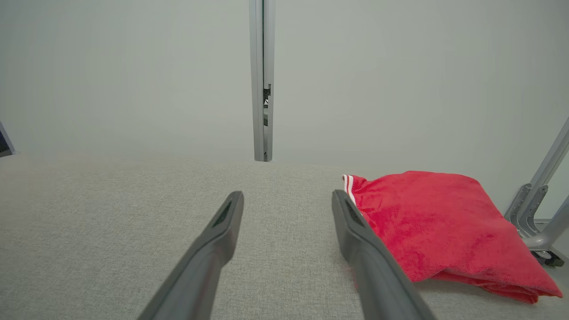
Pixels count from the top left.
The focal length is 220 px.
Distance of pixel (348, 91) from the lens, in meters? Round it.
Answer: Close to 0.69 m.
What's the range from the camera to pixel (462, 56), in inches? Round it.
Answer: About 24 in from the camera.
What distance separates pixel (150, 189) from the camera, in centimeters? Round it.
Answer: It's roughly 35 cm from the lens.
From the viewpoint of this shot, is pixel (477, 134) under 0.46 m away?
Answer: No
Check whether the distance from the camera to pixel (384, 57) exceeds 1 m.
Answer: No
